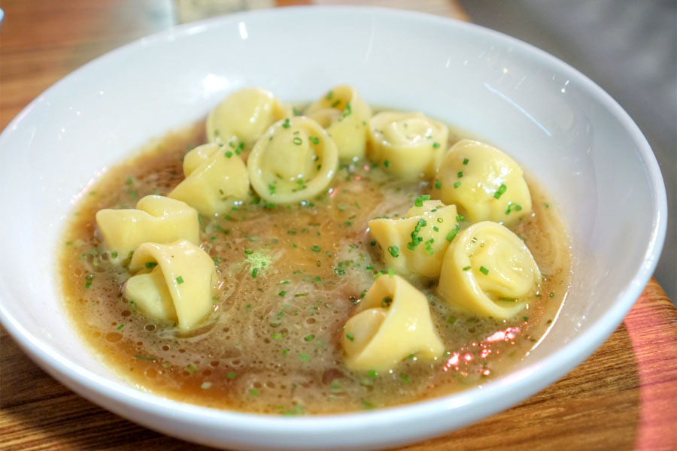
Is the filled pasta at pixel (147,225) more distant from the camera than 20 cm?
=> Yes
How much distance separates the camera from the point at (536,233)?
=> Approx. 31.5 cm
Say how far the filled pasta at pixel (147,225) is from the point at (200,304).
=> Approx. 3.6 cm
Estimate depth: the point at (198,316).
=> Approx. 28.8 cm
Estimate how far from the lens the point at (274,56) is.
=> Approx. 37.9 cm
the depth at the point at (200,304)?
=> Approx. 28.7 cm
